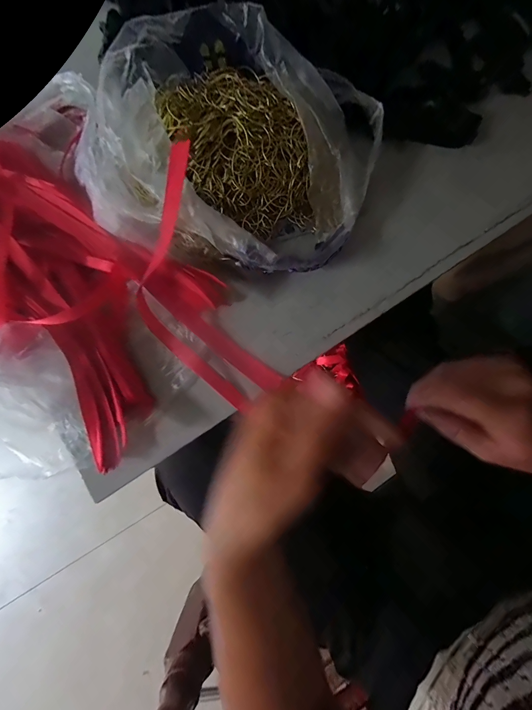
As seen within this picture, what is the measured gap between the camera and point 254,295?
0.29 m

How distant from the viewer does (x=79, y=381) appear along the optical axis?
0.27m

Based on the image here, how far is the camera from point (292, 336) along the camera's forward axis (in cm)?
28.7

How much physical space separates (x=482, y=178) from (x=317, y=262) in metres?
0.23

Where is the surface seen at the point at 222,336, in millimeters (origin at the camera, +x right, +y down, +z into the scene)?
(-41, -18, 288)

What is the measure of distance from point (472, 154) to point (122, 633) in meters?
1.21

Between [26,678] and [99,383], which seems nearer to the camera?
[99,383]

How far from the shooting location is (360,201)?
280 mm

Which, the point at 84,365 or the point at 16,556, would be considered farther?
the point at 16,556

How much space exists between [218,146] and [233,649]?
378 millimetres

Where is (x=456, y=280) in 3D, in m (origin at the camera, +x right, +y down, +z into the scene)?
(0.437, -0.174, 0.679)

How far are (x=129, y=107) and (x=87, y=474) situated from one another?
0.31m

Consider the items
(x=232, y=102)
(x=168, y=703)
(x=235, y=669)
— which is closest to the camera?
(x=235, y=669)

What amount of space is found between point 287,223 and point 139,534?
3.276 ft

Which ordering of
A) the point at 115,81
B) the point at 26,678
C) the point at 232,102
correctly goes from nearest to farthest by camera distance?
the point at 115,81
the point at 232,102
the point at 26,678

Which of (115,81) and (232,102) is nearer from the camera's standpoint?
(115,81)

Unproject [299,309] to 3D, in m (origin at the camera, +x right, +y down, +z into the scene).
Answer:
(0.033, -0.045, 0.291)

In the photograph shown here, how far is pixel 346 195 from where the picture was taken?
0.27 metres

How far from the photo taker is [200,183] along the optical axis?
26.5cm

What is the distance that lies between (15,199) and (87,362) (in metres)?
0.16

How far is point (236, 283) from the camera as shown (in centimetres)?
28.8

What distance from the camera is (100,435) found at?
0.27 metres

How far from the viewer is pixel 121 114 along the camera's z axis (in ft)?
0.76
